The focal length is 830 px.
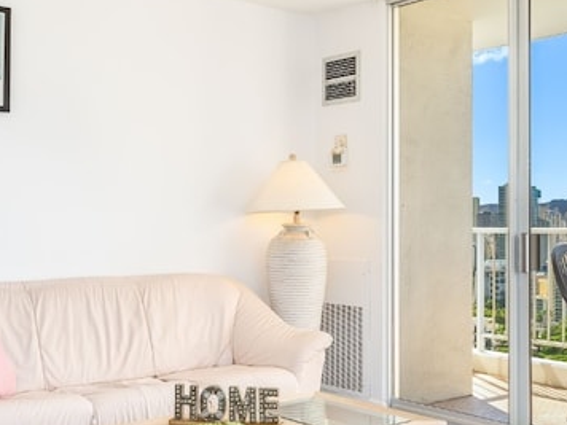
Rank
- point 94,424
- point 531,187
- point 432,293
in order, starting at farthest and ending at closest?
1. point 432,293
2. point 531,187
3. point 94,424

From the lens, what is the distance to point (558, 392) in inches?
155

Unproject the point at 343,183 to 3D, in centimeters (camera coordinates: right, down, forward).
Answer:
(37, -17, 503)

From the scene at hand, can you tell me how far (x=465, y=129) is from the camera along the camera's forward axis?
448 centimetres

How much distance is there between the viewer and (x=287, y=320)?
466 centimetres

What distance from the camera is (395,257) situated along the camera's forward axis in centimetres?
479

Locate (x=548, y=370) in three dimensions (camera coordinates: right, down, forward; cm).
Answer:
(130, 77, 397)

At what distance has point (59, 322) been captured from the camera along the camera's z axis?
13.1ft

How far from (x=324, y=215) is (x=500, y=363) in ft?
4.84

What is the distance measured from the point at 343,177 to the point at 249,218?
2.04 feet

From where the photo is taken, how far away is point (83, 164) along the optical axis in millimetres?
4400

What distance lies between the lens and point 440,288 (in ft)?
15.4

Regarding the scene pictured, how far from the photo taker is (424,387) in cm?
471

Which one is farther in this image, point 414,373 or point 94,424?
point 414,373

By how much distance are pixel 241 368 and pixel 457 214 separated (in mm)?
1484

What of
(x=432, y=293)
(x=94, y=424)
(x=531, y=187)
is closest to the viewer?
(x=94, y=424)

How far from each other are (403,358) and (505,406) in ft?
2.51

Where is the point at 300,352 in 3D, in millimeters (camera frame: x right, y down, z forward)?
(82, 671, 3964)

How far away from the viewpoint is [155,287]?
4338 mm

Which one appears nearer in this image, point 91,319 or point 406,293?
point 91,319

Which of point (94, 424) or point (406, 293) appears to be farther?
point (406, 293)

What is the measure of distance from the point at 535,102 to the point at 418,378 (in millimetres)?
1742

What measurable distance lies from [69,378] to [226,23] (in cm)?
225
